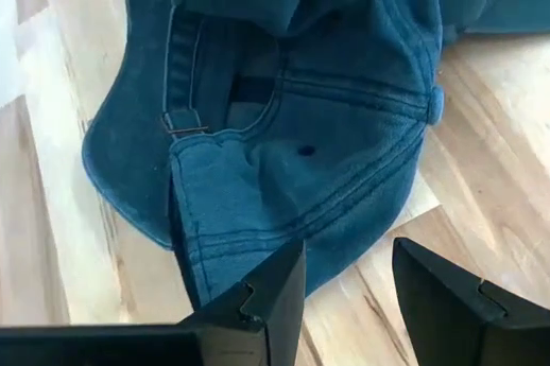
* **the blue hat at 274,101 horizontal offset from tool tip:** 0.034 meters left
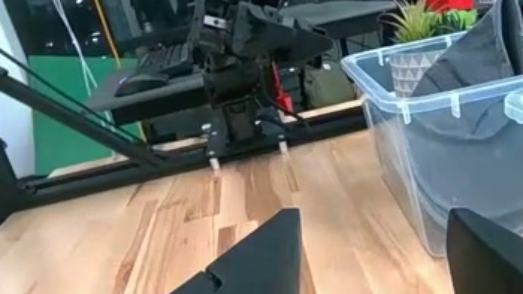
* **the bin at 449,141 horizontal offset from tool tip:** 0.078 meters right
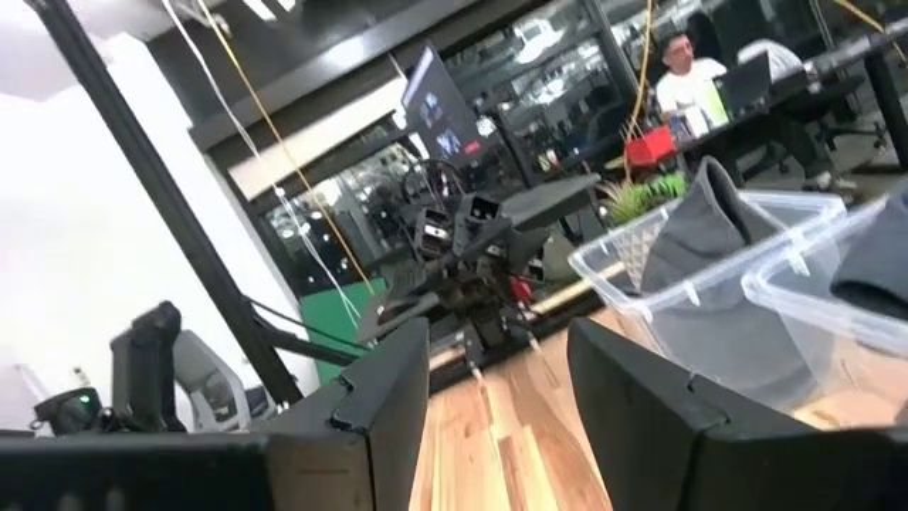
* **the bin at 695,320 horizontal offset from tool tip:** 0.176 meters right
